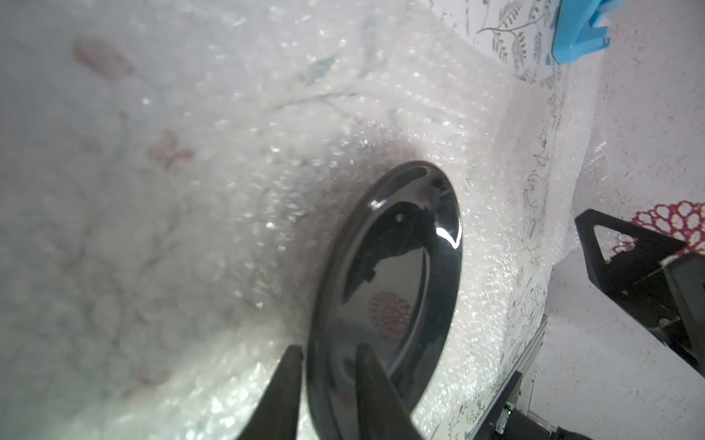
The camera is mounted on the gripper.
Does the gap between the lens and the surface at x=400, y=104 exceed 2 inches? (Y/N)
Y

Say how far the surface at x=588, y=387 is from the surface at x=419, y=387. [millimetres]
719

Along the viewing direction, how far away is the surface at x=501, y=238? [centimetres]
24.1

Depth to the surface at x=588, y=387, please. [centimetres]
57.9

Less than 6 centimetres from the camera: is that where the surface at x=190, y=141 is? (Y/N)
N

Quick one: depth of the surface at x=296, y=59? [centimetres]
9.1

